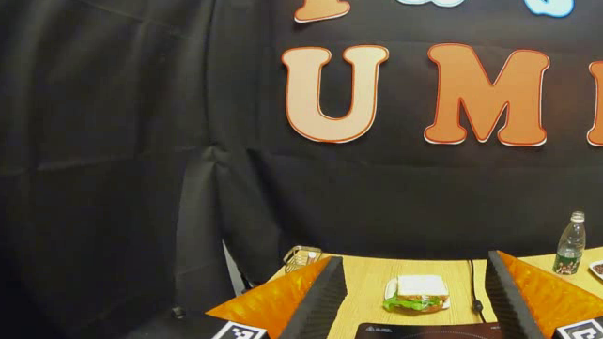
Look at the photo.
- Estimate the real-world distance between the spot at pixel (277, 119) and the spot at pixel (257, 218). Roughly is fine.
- approx 36 cm
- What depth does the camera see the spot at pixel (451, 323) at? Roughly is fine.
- The depth is 47 cm.
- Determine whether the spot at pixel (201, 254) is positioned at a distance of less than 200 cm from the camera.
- Yes.
